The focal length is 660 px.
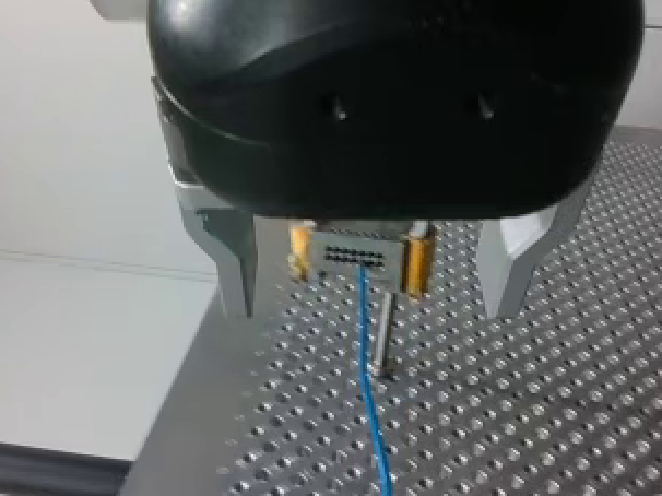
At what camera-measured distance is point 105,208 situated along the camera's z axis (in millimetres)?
1619

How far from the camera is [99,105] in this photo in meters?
1.474

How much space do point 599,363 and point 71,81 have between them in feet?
4.303

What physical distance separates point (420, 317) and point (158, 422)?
0.206 meters

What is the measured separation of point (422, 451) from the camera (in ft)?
1.281

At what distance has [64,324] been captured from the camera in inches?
60.03

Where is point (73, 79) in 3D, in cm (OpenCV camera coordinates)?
(-56.0, -36.5, 144.4)

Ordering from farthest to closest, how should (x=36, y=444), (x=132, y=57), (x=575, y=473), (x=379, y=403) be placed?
(x=132, y=57)
(x=36, y=444)
(x=379, y=403)
(x=575, y=473)

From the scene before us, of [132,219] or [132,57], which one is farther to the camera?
[132,219]

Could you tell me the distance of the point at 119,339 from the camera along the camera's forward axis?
4.889 feet

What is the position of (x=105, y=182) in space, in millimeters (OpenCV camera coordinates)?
(-536, -156, 1579)

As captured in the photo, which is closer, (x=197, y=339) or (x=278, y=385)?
(x=278, y=385)

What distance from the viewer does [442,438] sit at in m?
0.400

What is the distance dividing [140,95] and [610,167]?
3.380 ft

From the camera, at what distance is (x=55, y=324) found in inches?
59.95

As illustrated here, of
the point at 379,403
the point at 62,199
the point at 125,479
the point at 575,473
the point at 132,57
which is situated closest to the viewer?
the point at 125,479

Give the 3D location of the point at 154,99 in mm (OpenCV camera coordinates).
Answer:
(-386, -324, 1452)

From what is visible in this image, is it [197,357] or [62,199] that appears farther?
[62,199]

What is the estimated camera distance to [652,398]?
0.441m

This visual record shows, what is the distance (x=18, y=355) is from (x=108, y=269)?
0.354 m

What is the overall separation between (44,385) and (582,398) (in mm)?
1205

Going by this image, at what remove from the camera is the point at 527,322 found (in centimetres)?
50.4

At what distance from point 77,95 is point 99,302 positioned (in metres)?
0.490
